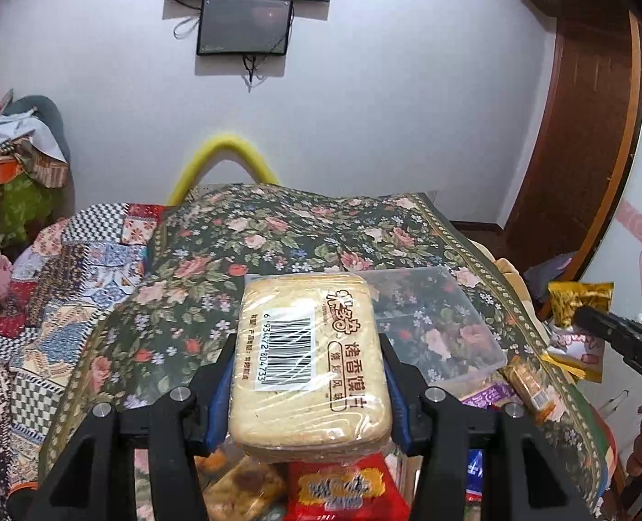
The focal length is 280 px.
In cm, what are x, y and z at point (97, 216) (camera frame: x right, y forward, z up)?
(-66.2, 63.1, 13.6)

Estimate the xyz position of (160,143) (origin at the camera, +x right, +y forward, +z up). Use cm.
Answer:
(-77.2, 111.5, 57.4)

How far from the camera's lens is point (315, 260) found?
423 mm

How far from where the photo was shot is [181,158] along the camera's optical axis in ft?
3.928

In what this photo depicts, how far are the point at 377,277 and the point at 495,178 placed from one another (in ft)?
6.708

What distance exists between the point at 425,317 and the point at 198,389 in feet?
1.155

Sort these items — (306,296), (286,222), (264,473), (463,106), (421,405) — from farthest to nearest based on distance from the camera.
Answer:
(463,106) → (286,222) → (264,473) → (306,296) → (421,405)

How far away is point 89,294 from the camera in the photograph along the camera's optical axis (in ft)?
1.820

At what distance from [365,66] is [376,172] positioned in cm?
62.0

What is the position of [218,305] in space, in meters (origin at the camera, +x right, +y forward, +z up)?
(-0.128, 0.332, -0.056)

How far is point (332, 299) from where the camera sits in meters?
0.110

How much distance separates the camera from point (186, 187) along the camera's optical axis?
126.9cm

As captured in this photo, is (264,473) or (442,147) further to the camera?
(442,147)

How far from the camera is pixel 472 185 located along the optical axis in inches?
70.23

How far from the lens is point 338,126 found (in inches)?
52.15

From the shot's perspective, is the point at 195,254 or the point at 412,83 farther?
the point at 412,83

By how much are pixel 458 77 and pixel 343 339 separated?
1.797 metres

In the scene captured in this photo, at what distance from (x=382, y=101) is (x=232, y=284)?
1.347m

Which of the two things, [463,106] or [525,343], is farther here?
[463,106]

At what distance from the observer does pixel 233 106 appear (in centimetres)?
112.6

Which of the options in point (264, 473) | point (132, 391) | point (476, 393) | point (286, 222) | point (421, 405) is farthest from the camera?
point (286, 222)

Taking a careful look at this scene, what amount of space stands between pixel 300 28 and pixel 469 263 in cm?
122.8

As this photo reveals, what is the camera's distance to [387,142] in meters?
1.443
